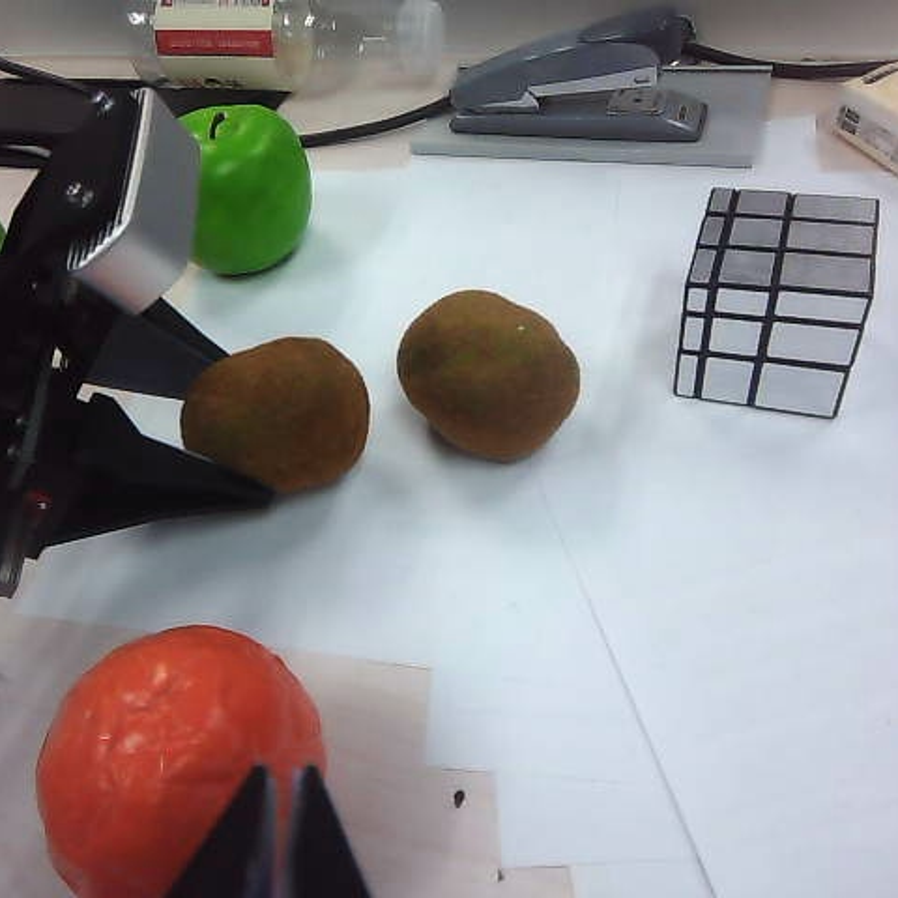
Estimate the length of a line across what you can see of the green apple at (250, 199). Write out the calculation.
Physical size ≈ 7.8 cm
Endpoints: (242, 104), (256, 270)
Size in pixels = sqrt((256 - 242)^2 + (270 - 104)^2) = 167 px
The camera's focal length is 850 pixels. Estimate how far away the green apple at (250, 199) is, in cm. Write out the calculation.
Distance = focal length * physical size / size in pixels = 850 * 7.8 / 167 = 39.7 cm
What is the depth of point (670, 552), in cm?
29.3
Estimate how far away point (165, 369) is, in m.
0.327
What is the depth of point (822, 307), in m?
0.285
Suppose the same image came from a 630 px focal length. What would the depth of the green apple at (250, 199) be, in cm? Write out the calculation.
Distance = focal length * physical size / size in pixels = 630 * 7.8 / 167 = 29.4 cm
